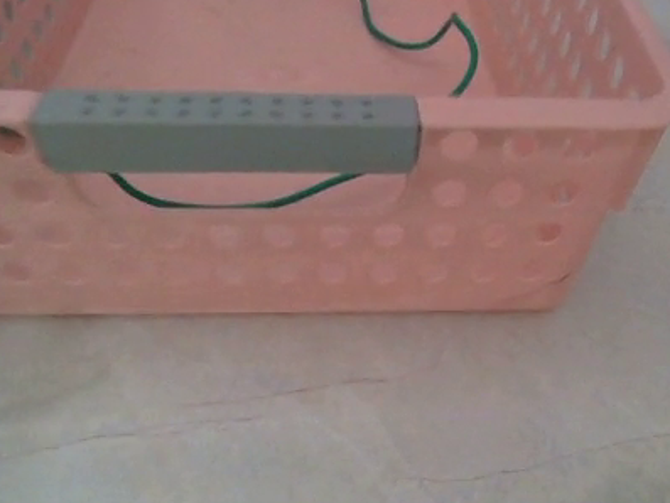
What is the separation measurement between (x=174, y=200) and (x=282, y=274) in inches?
2.90

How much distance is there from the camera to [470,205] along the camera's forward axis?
0.540ft

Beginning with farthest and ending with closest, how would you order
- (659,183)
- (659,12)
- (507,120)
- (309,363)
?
(659,12) > (659,183) > (309,363) > (507,120)

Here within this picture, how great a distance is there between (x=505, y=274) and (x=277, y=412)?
0.077m

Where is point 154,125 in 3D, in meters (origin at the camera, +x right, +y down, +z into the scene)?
(-0.037, -0.026, 0.140)

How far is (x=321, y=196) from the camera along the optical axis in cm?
24.6

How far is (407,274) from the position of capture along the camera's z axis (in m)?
0.190

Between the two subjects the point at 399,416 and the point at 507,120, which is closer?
the point at 507,120

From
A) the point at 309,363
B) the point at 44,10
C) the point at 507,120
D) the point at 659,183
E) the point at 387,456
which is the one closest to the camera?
the point at 507,120

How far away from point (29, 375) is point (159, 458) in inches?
1.93

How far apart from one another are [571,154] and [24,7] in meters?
0.225

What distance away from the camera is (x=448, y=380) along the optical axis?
0.192 m

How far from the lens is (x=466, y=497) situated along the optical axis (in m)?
0.167

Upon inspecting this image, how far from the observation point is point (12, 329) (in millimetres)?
205

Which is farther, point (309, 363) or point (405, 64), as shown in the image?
point (405, 64)

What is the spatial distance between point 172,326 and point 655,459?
0.146 m

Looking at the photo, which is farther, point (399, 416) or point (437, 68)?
point (437, 68)

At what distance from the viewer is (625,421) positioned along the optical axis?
7.19 inches

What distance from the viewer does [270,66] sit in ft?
1.001

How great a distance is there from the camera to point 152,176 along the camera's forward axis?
0.837ft

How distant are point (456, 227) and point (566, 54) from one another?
0.084 meters

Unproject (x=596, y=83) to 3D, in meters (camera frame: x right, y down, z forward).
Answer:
(0.076, -0.049, 0.191)

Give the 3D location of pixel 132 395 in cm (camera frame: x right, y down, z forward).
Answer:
(-5.7, 4.1, 18.9)
